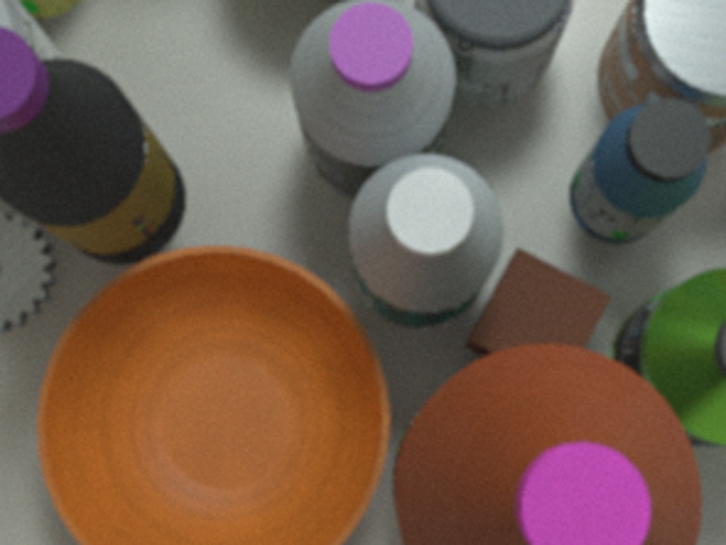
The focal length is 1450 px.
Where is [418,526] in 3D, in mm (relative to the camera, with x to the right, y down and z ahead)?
(15, 71, 411)

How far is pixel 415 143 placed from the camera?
0.56 metres

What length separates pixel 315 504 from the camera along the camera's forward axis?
24.91 inches

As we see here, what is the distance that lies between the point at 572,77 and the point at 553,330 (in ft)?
0.43

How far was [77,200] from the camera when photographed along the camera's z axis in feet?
1.71

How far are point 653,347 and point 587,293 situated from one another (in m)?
0.06

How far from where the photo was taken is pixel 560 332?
614mm

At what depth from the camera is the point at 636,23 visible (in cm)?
56.7

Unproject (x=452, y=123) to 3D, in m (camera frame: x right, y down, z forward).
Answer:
(0.042, -0.069, 0.672)

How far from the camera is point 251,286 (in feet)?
2.09

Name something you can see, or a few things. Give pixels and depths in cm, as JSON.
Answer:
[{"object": "bottle", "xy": [425, 241], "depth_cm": 50.6}]

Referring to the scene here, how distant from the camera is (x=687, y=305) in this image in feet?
1.81

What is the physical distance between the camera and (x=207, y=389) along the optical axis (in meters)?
0.66
